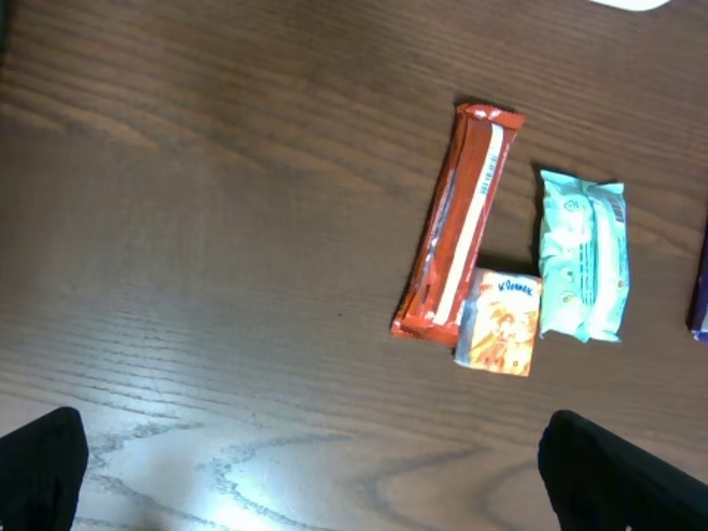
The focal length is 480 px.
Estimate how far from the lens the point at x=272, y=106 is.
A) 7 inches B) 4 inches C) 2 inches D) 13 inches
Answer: D
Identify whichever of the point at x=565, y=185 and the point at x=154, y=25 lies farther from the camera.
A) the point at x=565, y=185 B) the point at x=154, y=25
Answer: A
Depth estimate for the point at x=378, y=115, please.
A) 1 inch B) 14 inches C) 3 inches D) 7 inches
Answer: B
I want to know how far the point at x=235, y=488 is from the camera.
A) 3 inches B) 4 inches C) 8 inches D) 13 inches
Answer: D
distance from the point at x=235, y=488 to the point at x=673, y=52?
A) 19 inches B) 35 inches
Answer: A
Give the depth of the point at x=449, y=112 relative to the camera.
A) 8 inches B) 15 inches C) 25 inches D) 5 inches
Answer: B
